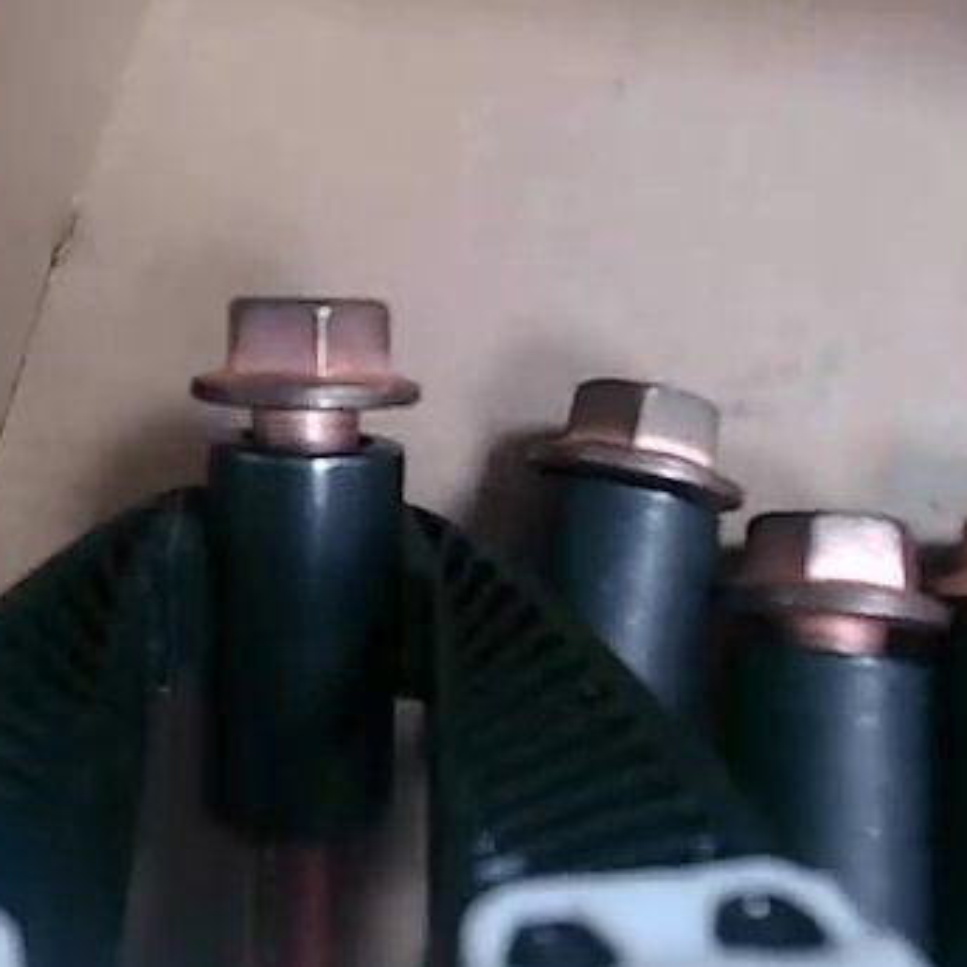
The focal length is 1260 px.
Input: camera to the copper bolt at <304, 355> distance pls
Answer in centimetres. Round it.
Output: 12 cm
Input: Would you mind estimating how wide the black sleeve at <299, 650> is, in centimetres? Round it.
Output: 2 cm
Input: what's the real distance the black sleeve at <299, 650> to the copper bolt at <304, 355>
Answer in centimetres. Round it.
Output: 3 cm
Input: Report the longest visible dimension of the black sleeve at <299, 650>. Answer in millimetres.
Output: 36 mm
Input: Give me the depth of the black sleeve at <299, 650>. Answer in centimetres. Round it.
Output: 12 cm
